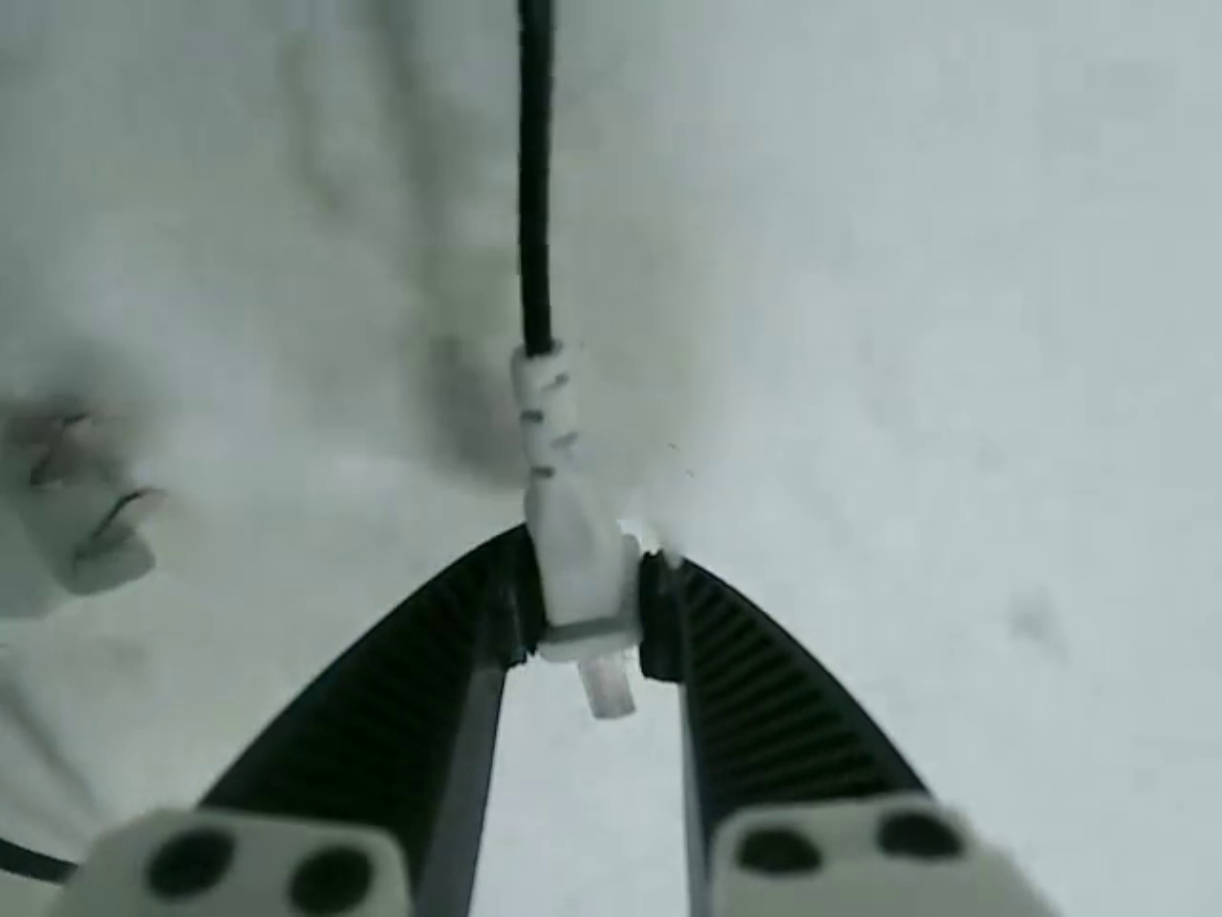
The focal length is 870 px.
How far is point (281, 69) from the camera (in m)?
0.110
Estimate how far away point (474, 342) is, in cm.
12.4
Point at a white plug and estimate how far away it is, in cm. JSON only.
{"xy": [587, 558], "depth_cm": 12.0}
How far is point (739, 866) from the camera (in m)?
0.072
